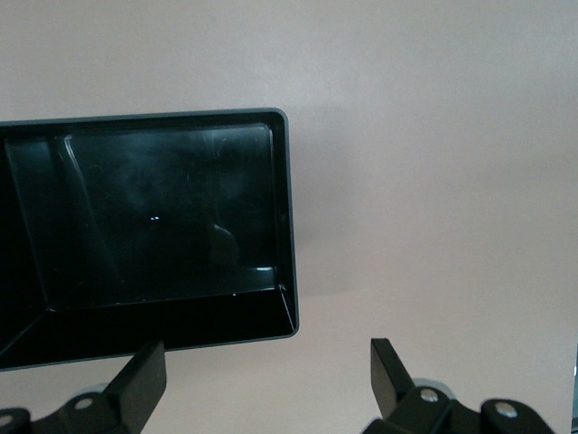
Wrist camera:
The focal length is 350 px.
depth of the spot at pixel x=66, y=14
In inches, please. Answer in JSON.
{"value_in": 14.5}

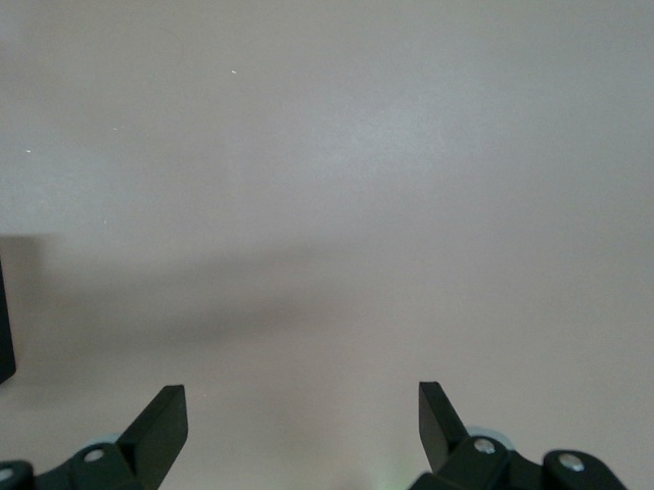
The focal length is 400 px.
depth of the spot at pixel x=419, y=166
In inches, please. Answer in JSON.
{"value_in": 23.6}

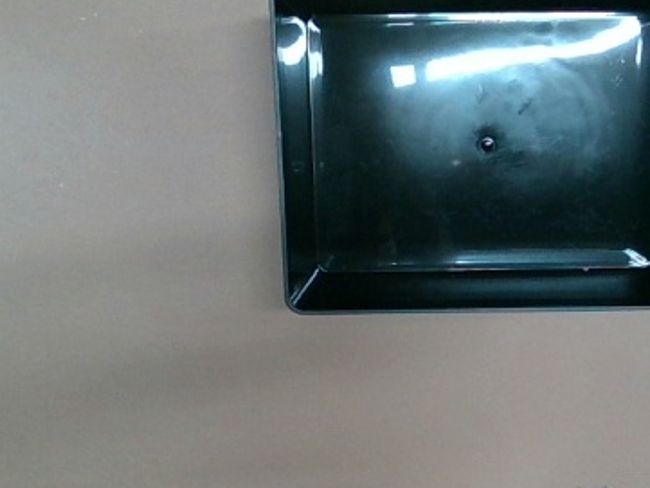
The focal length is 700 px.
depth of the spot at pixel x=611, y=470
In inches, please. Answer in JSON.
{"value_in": 24.2}

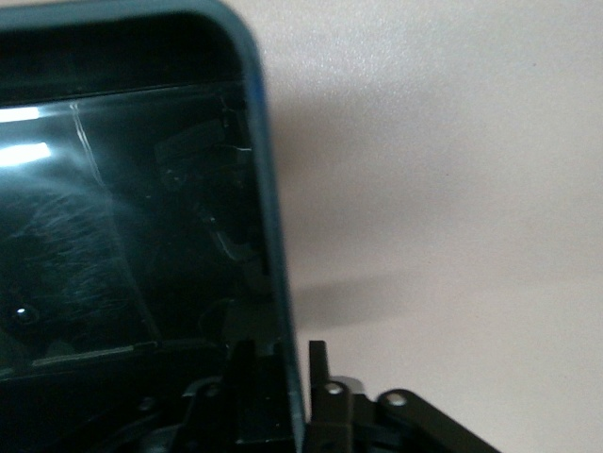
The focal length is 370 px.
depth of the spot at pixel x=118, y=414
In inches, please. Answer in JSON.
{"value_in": 4.1}

